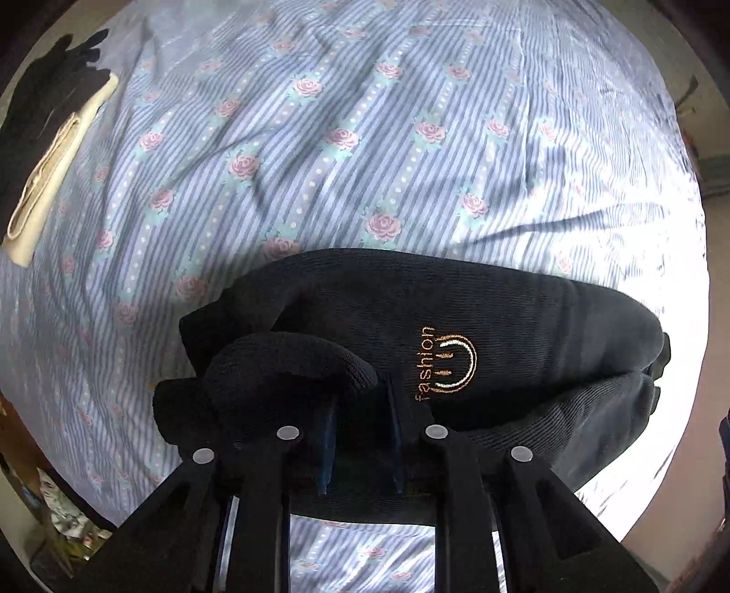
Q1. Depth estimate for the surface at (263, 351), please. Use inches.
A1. Maybe 4.5 inches.

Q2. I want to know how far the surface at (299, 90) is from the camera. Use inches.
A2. The camera is 6.6 inches from the surface at (299, 90).

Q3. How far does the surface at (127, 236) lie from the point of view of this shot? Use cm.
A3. The depth is 15.5 centimetres.

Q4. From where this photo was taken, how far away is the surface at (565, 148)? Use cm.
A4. Somewhere near 19.5 centimetres.

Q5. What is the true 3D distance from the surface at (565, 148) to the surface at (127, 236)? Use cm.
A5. Best guess: 40.7 centimetres.

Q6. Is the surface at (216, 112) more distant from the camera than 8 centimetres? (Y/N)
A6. Y

